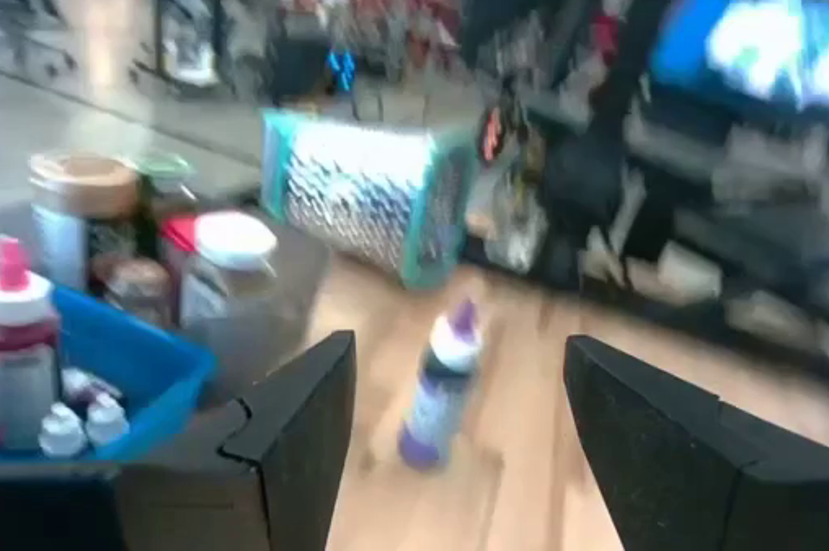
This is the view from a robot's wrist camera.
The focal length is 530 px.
- If the photo is cropped starting at the lower edge, would the bottle seen at column 430, row 427 be removed before the white cap seen at column 234, row 235?
- yes
- If the gripper were directly over the bottle seen at column 430, row 427 but should be over the white cap seen at column 234, row 235, which way should it shift to correct the error, right or left?
- left
- For a loop over y counting down from height-1 in top-left-origin pixel coordinates, which is reached first, the bottle seen at column 430, row 427 or the white cap seen at column 234, row 235?
- the bottle
- If x runs from the photo's left edge rightward, is the bottle seen at column 430, row 427's x minus the white cap seen at column 234, row 235's x positive?
- yes
